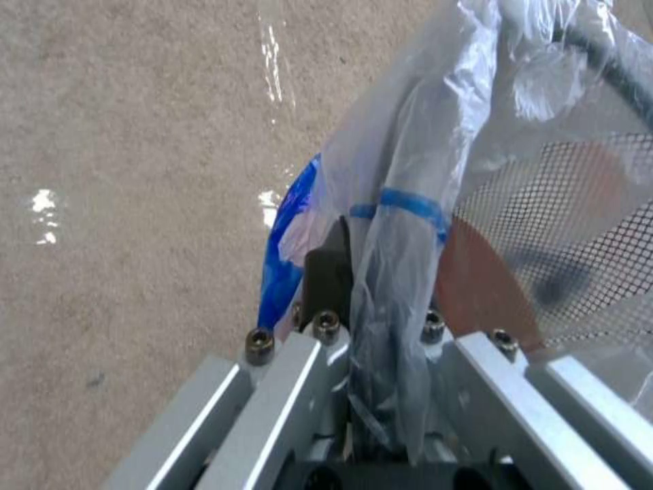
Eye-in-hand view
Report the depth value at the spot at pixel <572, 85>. 12.7 cm
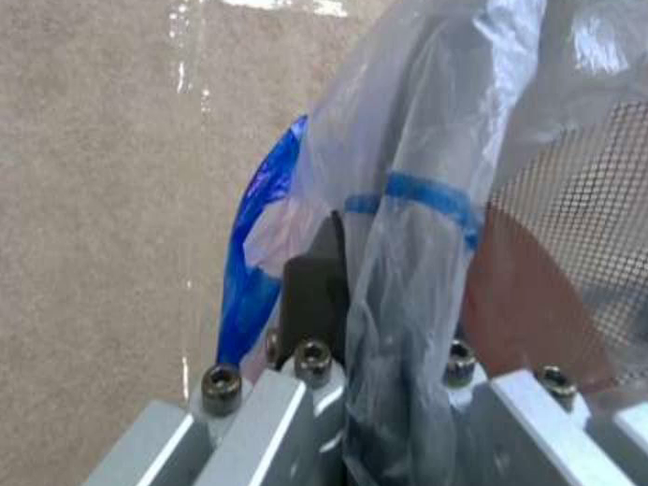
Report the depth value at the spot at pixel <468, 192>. 9.4 cm
